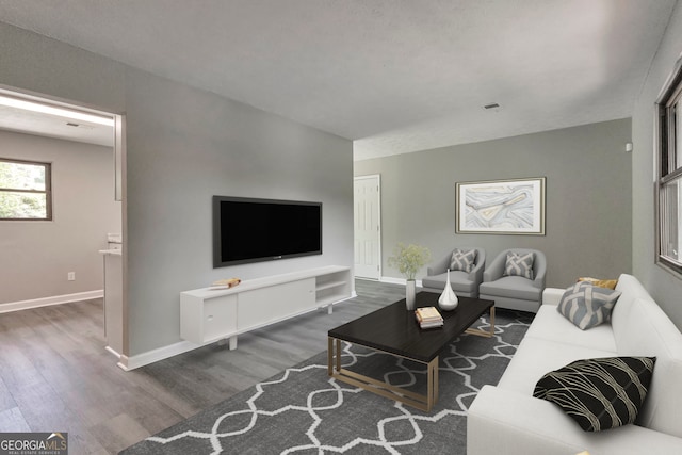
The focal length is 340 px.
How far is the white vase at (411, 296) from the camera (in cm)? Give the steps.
Opposite edges: (411, 279), (409, 310)
Physical size ≈ 29.5 cm
Apparent size = √((411 − 409)² + (310 − 279)²) = 31 px
Distance from the camera = focal length × physical size ÷ apparent size = 340 × 29.5 ÷ 31 = 323.5 cm
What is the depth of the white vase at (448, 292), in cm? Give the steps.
Opposite edges: (450, 270), (439, 308)
Physical size ≈ 36.1 cm
Apparent size = √((450 − 439)² + (308 − 270)²) = 40 px
Distance from the camera = focal length × physical size ÷ apparent size = 340 × 36.1 ÷ 40 = 306.9 cm
